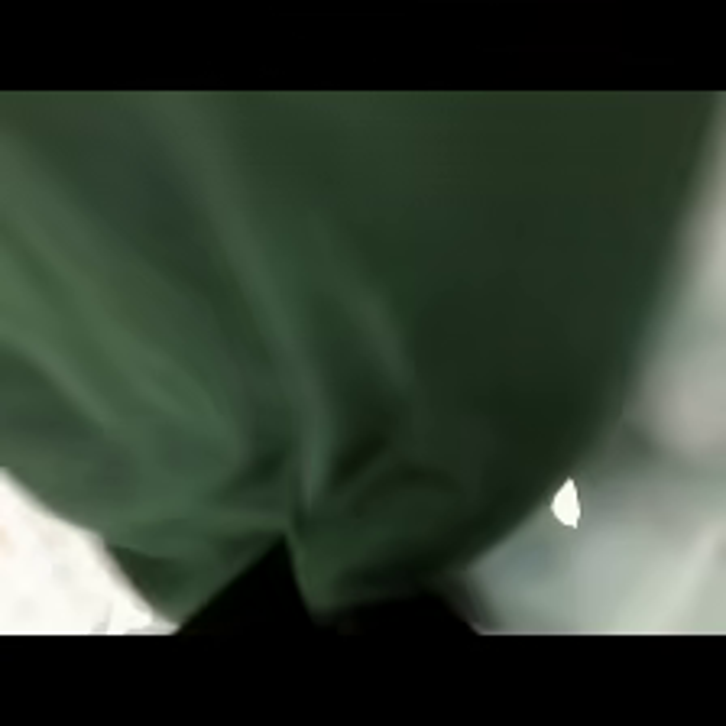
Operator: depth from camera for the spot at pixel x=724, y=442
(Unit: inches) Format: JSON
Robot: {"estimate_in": 5.2}
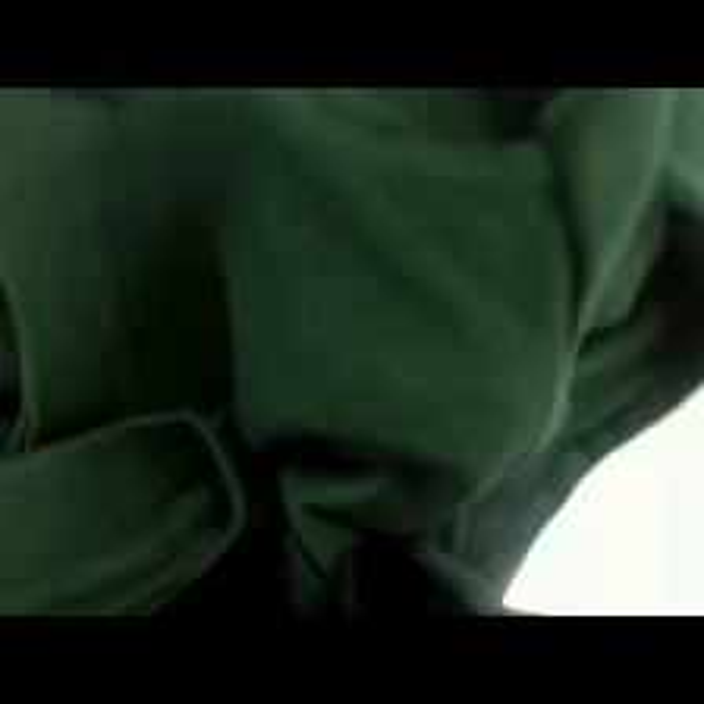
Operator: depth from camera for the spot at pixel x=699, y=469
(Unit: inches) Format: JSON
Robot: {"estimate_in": 8.2}
